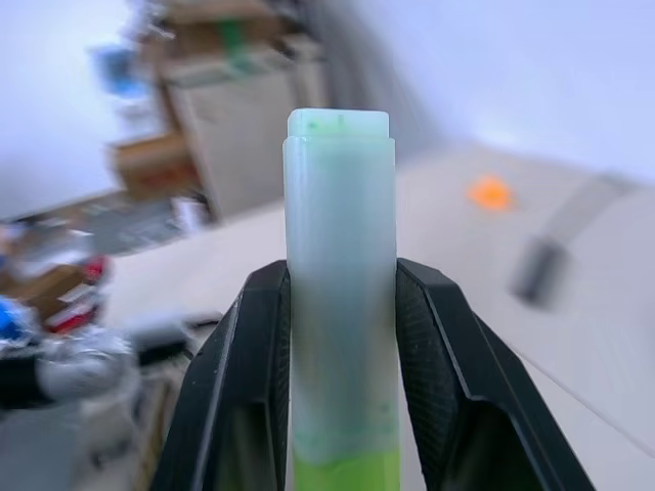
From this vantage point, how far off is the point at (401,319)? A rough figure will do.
0.09 m from the camera.
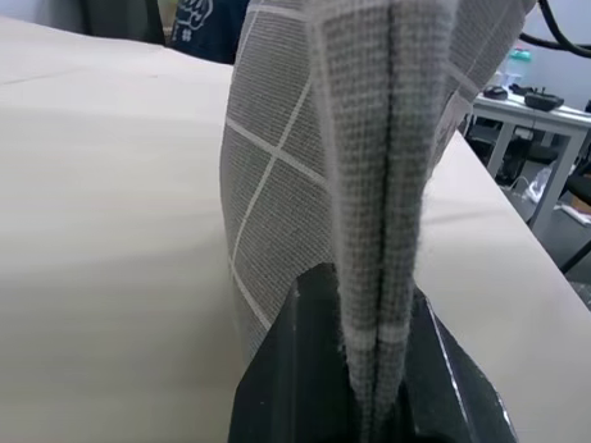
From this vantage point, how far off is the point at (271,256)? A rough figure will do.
0.11 m from the camera.
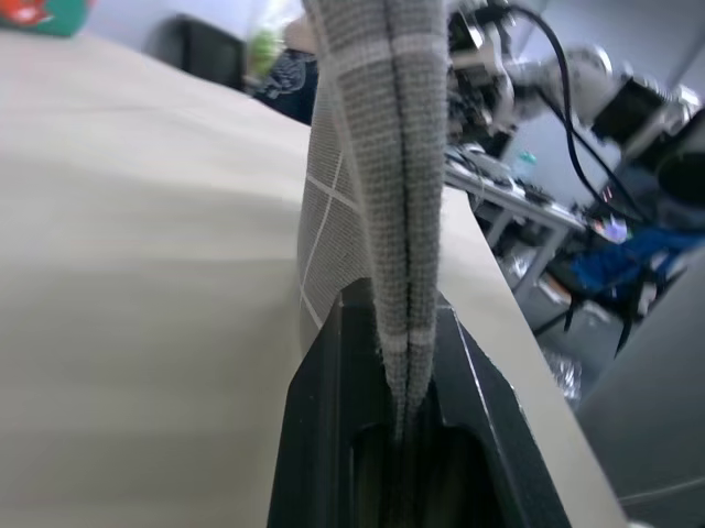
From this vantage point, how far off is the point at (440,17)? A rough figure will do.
0.06 m from the camera.
